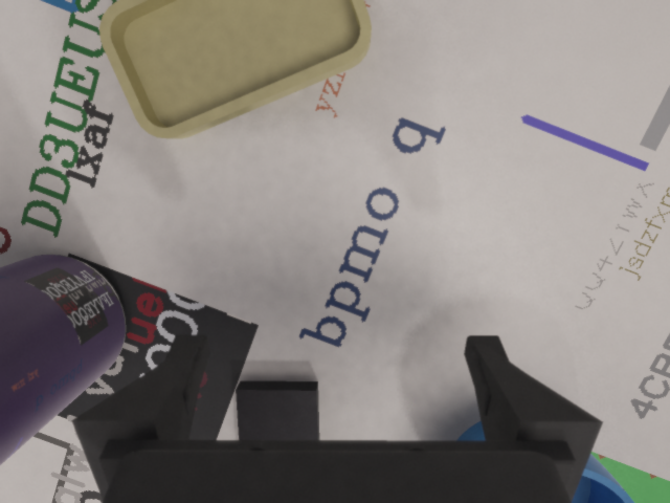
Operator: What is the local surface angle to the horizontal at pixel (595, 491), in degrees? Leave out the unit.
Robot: 81
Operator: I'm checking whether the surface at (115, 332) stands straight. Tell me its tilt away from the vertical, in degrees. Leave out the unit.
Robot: 0
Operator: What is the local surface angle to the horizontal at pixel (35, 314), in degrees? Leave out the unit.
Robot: 90
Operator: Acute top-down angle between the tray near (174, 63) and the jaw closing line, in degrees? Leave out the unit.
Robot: 22
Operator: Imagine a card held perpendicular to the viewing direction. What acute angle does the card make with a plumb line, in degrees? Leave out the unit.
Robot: 77
